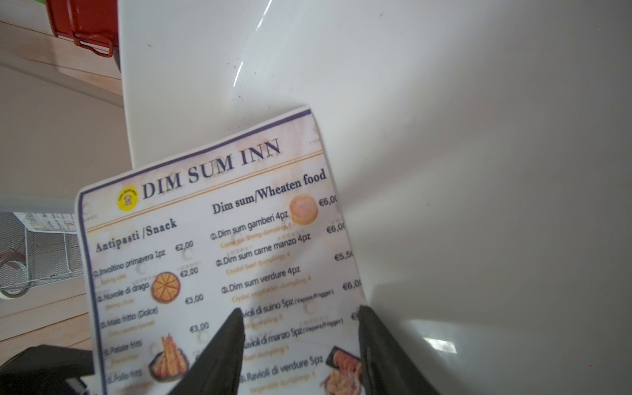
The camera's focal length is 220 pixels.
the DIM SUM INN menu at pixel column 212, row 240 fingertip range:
5.8 cm
